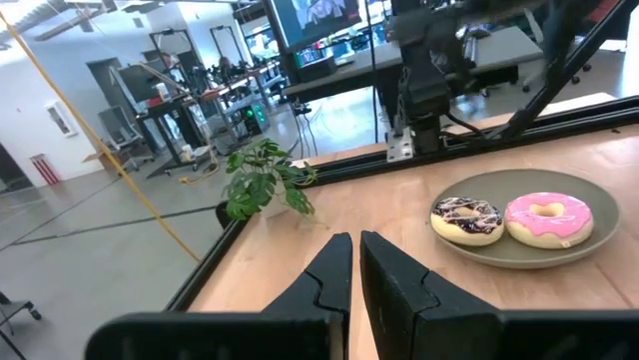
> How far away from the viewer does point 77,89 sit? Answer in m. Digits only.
4.65
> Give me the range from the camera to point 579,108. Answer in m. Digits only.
0.58
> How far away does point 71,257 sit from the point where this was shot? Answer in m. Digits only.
2.92
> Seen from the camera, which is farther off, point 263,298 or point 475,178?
point 475,178
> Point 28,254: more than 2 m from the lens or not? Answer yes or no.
Yes.
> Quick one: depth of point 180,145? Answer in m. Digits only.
4.54
